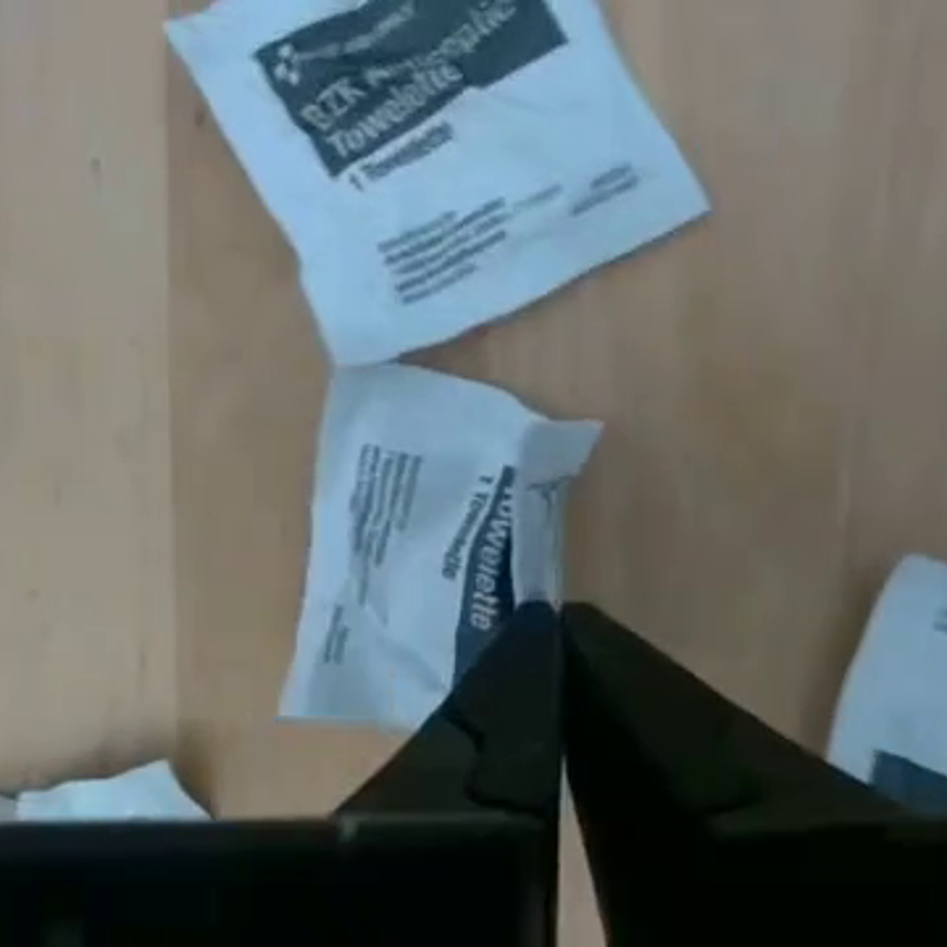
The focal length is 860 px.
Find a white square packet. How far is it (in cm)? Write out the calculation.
Location: (448, 469)
Opposite edges: (314, 536), (561, 577)
Apparent size = sqrt((561 - 314)**2 + (577 - 536)**2) = 250 px
Actual size ~ 3.5 cm
Depth = focal length * actual size / apparent size = 860 * 3.5 / 250 = 12.0 cm
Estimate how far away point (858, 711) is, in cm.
10.7
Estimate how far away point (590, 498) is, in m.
0.11
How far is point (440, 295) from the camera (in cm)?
11.0
